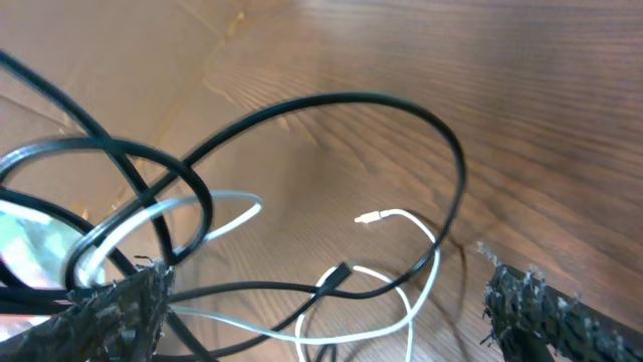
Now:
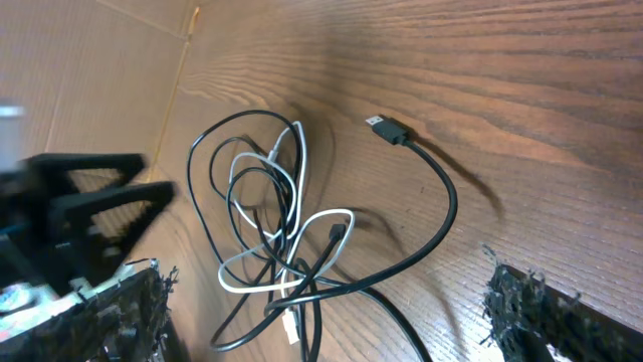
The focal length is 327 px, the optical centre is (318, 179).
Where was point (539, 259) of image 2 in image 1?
hidden
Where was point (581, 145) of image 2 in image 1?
[562, 253]
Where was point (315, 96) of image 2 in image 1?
[338, 134]
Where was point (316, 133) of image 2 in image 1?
[330, 168]
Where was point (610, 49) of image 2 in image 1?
[602, 181]
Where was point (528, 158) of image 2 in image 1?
[517, 251]
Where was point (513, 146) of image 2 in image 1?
[506, 236]
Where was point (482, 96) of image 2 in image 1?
[489, 184]
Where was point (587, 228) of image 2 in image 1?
hidden
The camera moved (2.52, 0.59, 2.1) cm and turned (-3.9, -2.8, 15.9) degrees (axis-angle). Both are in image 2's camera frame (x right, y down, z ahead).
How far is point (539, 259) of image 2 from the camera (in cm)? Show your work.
Same point in image 1: hidden, so can't triangulate
Depth ~ 16.9 cm
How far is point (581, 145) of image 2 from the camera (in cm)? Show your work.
Same point in image 1: (562, 253)
Lens distortion: small
Without the rotation = (562, 253) rotated by (3.9, 2.8, -15.9) degrees = (595, 159)
Disparity in x = 595 - 581 = 14 px
Pixels from centre = 595 - 318 = 277 px
Depth = (focal length * move right - pixels from centre * move ahead) / disparity = (327 * 2.52 - 277 * 2.1) / 14 = (824.04 - 581.7) / 14 = 242.34 / 14 = 17.3 cm
